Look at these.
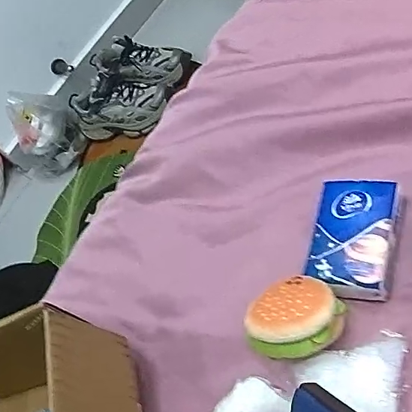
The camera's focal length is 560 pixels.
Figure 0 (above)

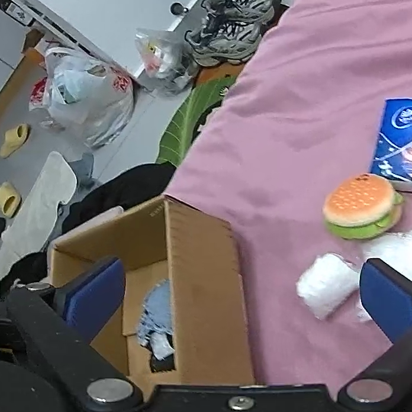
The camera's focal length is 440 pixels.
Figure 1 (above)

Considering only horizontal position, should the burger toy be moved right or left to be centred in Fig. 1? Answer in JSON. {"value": "left"}
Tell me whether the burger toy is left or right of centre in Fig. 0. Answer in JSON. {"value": "right"}
